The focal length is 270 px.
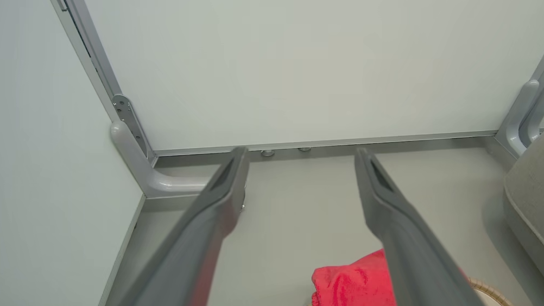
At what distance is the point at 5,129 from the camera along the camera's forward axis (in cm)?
28.1

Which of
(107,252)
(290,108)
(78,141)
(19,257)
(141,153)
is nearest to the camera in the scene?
(19,257)

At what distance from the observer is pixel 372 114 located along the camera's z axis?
24.65 inches

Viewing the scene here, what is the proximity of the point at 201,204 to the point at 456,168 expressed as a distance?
0.799 m

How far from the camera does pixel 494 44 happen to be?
0.512 metres

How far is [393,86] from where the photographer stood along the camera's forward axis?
0.576 metres

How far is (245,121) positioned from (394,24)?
37.7 centimetres

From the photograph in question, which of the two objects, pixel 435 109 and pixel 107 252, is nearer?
pixel 107 252

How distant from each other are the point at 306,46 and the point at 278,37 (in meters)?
0.058

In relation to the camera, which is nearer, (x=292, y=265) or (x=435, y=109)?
(x=292, y=265)

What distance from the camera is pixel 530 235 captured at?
42.8 centimetres

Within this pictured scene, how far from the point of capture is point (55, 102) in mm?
349

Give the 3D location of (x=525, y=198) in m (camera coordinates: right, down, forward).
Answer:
(0.462, 0.085, 0.432)

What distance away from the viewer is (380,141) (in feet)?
2.250

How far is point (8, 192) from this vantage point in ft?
0.933

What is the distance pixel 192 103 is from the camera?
0.587m

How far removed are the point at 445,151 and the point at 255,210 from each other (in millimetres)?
571

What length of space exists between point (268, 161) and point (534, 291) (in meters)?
0.634

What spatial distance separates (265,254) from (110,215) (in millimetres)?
290

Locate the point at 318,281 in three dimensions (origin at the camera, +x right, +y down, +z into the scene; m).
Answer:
(0.062, 0.166, 0.341)

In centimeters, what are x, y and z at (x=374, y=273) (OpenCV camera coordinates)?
(13.6, 15.9, 34.1)

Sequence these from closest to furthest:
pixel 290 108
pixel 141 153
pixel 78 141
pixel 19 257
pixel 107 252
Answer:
pixel 19 257, pixel 78 141, pixel 107 252, pixel 141 153, pixel 290 108
